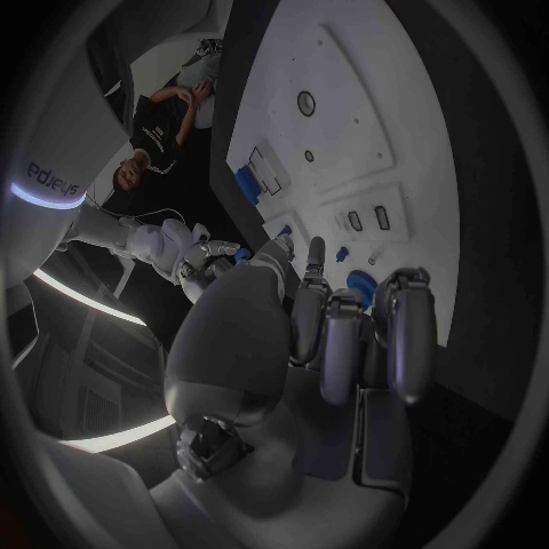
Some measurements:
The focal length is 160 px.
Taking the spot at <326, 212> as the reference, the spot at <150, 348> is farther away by 186 cm.
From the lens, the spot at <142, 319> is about 103 cm away.
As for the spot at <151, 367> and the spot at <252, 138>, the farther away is the spot at <151, 367>.
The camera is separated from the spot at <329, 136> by 12 cm.
